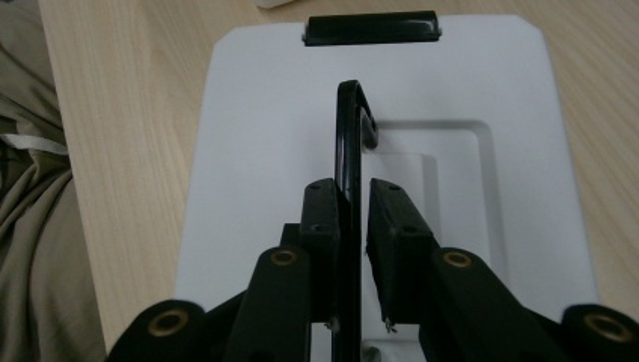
Compute the depth of the spot at (131, 211) in camera coordinates. Give it in cm. 18.6 cm
Compute the depth of the spot at (437, 118) in camera coordinates. Give it in cm. 15.1 cm
Compute the depth of the spot at (17, 153) in camera coordinates. Give it in cm. 31.4 cm
Compute the depth of the spot at (440, 228) in camera coordinates. Give it in cm. 14.2 cm
Compute the depth of the spot at (351, 234) in camera coordinates. Give it in cm. 9.2 cm
Compute the depth of the spot at (136, 24) in camera coordinates. Give it in cm. 22.2 cm
What is the depth value of the spot at (127, 115)? Give it in cm. 20.4 cm
